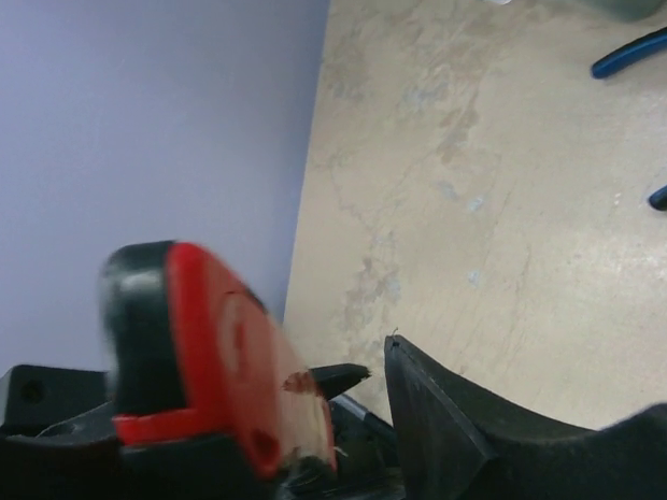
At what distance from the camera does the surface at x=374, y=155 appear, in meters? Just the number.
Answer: 0.569
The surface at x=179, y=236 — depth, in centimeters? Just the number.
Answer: 63.8
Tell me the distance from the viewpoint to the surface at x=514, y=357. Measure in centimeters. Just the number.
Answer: 39.6
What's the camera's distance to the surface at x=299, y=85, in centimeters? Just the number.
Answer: 70.5
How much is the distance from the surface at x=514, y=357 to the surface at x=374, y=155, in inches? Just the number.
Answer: 11.3
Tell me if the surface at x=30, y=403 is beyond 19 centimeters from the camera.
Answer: no
